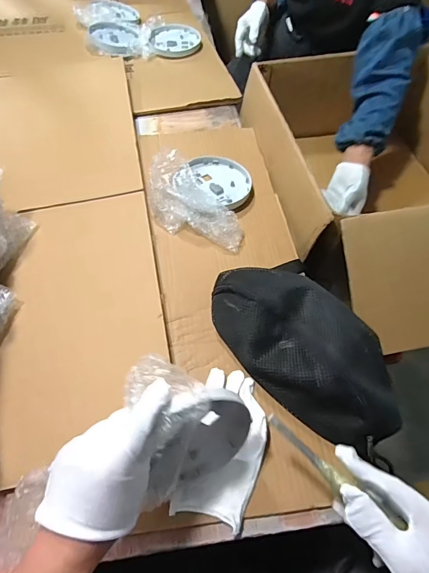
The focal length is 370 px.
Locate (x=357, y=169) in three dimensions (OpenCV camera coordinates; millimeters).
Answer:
(280, -231, 747)

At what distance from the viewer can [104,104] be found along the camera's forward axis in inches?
29.43

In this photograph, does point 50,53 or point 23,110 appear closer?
point 23,110

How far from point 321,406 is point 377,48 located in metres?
0.72

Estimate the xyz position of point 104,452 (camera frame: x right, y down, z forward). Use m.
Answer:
(-0.088, 0.132, 0.296)

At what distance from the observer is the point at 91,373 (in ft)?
1.54

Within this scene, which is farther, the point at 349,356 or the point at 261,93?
the point at 261,93

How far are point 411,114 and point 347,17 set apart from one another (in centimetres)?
27.7

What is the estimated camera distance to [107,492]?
285 millimetres

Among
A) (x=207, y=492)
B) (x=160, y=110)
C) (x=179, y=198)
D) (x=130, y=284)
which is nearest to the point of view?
(x=207, y=492)

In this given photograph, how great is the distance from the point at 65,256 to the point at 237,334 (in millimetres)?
285

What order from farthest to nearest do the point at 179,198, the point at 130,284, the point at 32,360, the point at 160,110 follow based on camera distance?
1. the point at 160,110
2. the point at 179,198
3. the point at 130,284
4. the point at 32,360

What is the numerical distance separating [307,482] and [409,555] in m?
0.12

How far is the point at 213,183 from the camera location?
0.67m

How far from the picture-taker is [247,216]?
0.64m

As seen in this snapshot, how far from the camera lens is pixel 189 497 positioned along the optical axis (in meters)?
0.41

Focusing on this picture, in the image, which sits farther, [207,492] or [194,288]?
[194,288]

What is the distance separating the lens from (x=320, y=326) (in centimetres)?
45.8

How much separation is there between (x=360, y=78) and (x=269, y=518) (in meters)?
0.82

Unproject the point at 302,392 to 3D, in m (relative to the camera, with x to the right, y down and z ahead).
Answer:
(0.104, 0.125, 0.449)

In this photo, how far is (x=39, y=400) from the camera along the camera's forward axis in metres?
0.44

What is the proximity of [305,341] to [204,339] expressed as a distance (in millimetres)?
139

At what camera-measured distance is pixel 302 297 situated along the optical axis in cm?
48.0
